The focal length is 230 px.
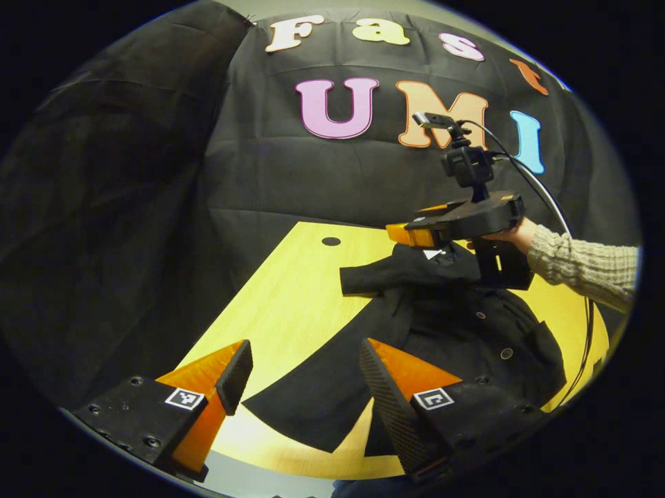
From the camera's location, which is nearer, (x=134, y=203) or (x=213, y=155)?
(x=134, y=203)

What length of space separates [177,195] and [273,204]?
0.361 m

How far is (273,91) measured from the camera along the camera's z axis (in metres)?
0.606

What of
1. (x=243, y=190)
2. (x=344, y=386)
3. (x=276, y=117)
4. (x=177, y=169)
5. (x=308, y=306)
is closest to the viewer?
(x=344, y=386)

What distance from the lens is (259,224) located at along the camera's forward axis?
813mm

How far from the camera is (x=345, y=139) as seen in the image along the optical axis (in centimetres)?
65.3

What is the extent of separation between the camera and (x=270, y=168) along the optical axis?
0.737 metres

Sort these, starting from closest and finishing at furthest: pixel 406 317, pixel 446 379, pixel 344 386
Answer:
pixel 446 379
pixel 344 386
pixel 406 317

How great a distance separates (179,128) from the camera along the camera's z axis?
48.2cm

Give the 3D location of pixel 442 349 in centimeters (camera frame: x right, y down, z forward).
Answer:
(15.8, 15.6, 24.7)

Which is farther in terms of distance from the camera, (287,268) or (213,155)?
(213,155)

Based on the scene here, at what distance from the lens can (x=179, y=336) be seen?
57.5cm

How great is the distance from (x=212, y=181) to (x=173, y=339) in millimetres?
700

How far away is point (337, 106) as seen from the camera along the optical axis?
1.989ft

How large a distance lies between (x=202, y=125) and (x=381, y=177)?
0.697m

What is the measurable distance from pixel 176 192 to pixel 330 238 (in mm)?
533

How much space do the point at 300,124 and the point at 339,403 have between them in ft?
2.783

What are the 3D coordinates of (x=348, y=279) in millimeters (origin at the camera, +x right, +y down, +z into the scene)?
(28, 61, 382)

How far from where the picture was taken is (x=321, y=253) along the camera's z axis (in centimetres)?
49.5

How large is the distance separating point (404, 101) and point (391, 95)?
0.051 meters

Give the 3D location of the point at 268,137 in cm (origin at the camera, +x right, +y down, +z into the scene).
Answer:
(-22.5, -47.0, 69.3)

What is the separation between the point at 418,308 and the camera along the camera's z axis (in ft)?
1.055

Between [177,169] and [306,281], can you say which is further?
[177,169]
